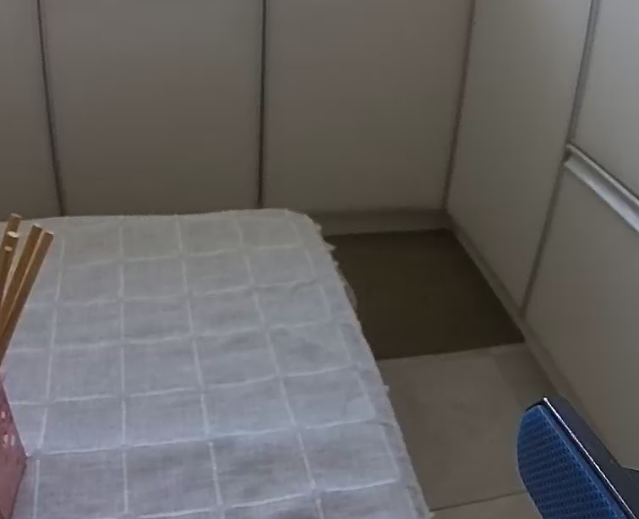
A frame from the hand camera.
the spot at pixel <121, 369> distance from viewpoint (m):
0.561
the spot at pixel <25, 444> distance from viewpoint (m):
0.470
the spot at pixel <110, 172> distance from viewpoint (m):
1.138
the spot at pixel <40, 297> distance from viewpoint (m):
0.632
